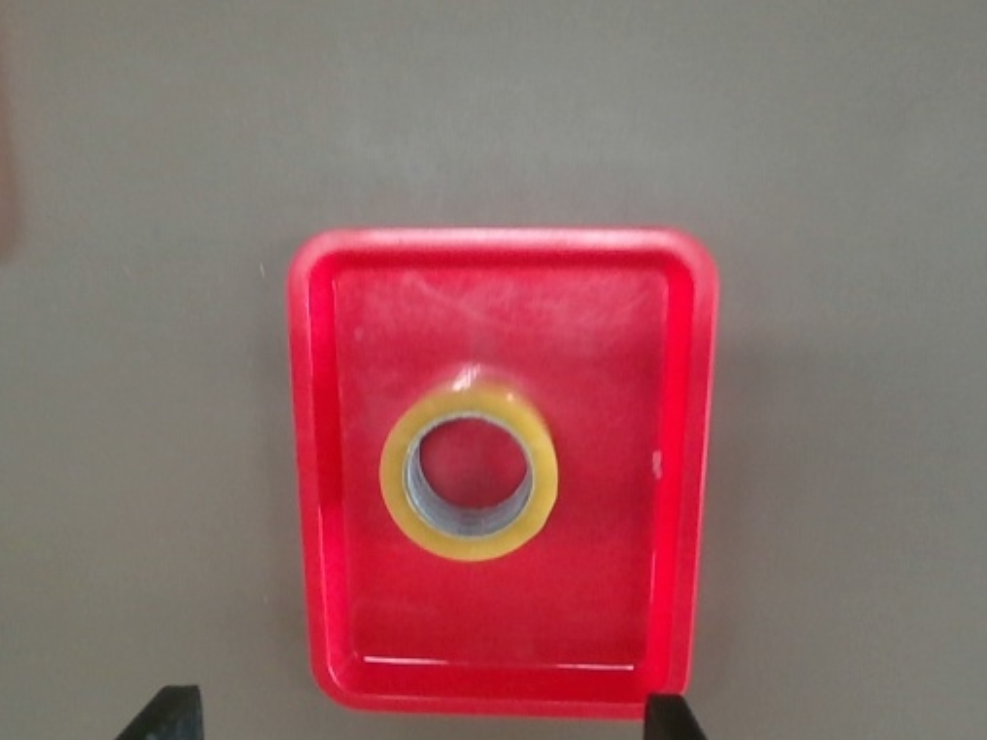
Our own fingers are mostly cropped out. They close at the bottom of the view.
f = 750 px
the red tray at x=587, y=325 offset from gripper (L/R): 0.085 m right.
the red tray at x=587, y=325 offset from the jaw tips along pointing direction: 0.340 m.
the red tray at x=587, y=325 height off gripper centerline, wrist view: 0.093 m up.
